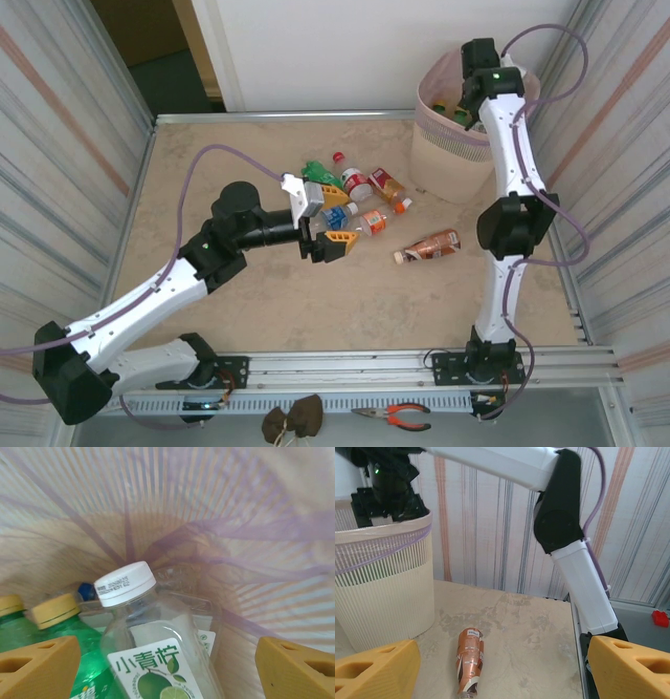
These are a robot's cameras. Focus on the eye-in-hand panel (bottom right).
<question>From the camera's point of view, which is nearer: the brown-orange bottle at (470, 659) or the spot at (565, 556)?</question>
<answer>The spot at (565, 556) is the nearer one.</answer>
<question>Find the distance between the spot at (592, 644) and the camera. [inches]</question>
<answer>Somewhere near 3.5in.</answer>
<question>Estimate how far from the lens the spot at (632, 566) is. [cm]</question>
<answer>I'd estimate 65.7cm.</answer>
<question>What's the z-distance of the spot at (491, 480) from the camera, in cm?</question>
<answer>62.6cm from the camera.</answer>
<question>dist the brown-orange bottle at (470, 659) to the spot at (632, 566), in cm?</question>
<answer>Close to 58.3cm.</answer>
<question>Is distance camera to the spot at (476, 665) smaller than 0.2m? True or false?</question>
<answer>False.</answer>
